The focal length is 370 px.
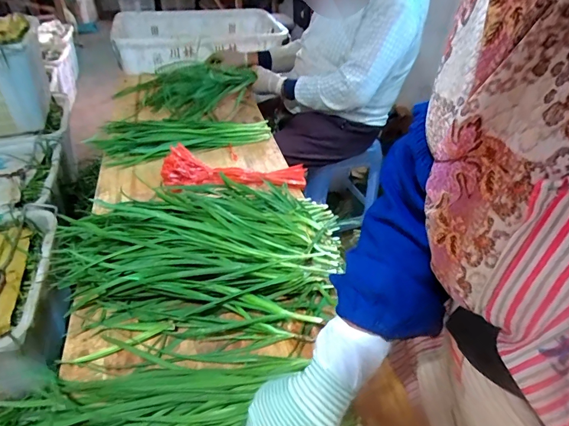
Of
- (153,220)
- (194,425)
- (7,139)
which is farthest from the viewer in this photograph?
(7,139)

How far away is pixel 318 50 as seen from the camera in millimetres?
1236

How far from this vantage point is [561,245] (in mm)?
180

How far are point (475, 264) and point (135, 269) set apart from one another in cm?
49.9

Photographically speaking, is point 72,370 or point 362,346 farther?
point 72,370

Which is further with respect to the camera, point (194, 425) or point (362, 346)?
point (194, 425)

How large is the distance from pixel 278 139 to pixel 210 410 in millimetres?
995

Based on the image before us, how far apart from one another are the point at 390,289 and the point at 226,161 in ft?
2.23

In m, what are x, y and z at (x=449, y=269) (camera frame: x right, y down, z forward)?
(0.101, 0.035, 0.240)

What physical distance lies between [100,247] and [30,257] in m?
0.54

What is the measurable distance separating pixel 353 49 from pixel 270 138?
1.235 ft

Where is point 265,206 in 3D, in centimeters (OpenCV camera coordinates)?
(-3.8, -1.2, 68.9)

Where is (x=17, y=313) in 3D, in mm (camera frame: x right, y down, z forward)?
(-653, 246, 844)

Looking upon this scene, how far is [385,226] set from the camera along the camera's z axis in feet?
1.25

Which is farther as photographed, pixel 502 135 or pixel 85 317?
pixel 85 317

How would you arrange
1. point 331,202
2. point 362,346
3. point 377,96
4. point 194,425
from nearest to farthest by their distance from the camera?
point 362,346 < point 194,425 < point 377,96 < point 331,202

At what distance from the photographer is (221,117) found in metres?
1.16

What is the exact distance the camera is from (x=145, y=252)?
584 millimetres

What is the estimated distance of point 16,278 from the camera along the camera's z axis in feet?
2.99

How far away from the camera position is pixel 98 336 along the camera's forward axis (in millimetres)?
526

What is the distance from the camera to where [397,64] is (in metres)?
1.13

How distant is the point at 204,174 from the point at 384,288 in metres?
0.56

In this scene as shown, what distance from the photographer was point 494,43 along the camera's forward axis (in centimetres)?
19.7
